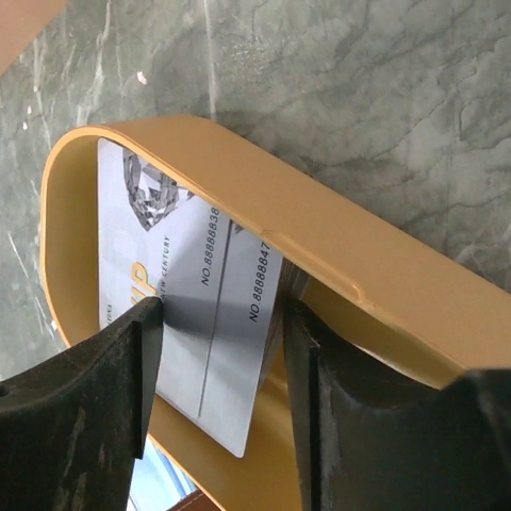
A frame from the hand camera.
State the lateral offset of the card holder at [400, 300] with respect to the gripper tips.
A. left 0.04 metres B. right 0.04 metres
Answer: B. right 0.04 metres
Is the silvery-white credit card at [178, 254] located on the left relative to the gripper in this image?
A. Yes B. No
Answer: A. Yes
